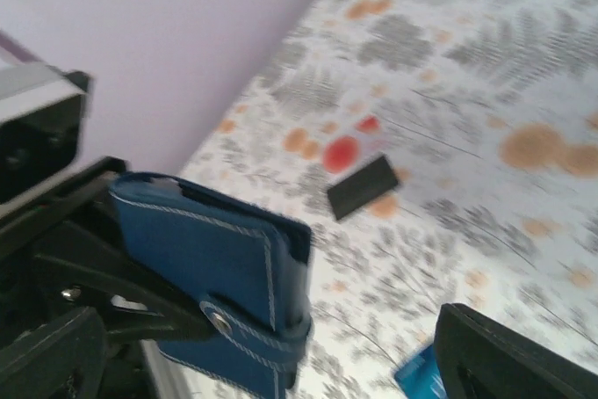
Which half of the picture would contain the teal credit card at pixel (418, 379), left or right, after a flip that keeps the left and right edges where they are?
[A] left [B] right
B
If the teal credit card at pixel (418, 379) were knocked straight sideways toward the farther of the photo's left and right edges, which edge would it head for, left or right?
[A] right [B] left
B
